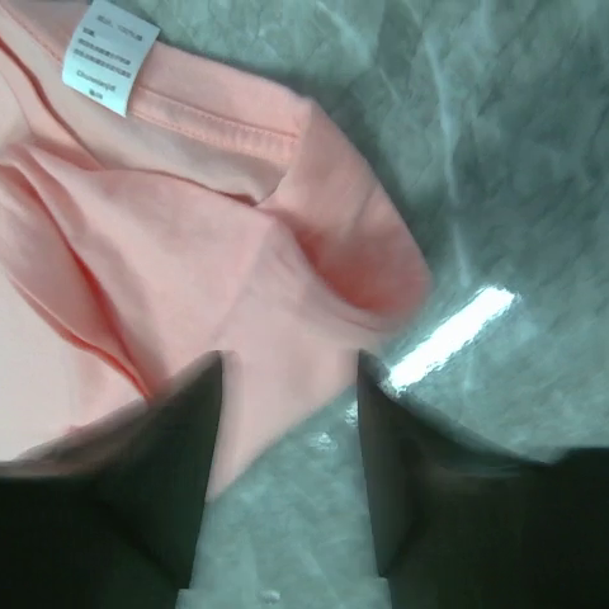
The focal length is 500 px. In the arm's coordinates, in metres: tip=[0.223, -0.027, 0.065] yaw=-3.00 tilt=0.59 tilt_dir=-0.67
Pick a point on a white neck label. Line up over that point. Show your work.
White neck label: at (107, 57)
Spot straight below the gripper: (342, 304)
Error right in the picture ≈ -0.092 m
Error up in the picture ≈ 0.083 m
Picture right, in the arm's axes = (cos(yaw), sin(yaw)) = (cos(-3.00), sin(-3.00)) = (-0.990, -0.141)
Picture up, in the arm's axes = (-sin(yaw), cos(yaw)) = (0.141, -0.990)
Move = error right * picture right + error up * picture up = -0.092 * (-0.990, -0.141) + 0.083 * (0.141, -0.990) = (0.103, -0.069) m
Goal = tip + move = (0.223, -0.027) + (0.103, -0.069) = (0.326, -0.096) m
Length of the move = sqrt(0.103^2 + (-0.069)^2) = 0.124 m
Lined up already (within 0.02 m)? 0.124 >= 0.02, so no
